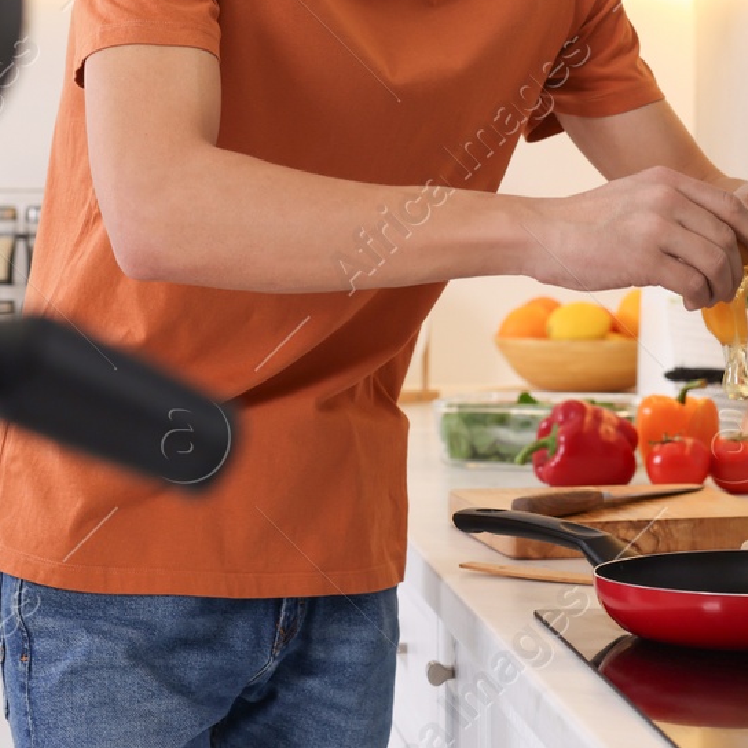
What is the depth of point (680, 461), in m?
1.813
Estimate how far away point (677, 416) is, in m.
2.033
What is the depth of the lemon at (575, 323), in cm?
267.2
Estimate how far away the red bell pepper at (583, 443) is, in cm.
185.7
